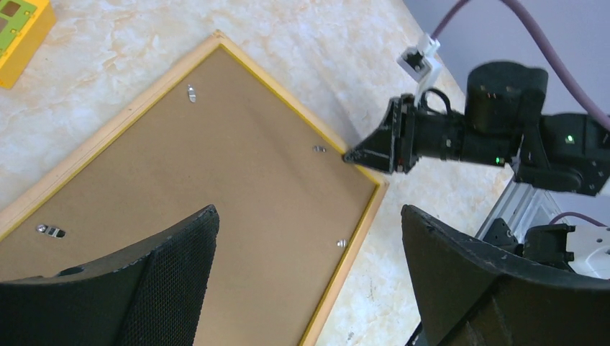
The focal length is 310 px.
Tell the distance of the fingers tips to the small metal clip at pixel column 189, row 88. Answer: Approximately 31.6 centimeters.
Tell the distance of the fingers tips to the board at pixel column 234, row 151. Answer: Approximately 27.3 centimeters.
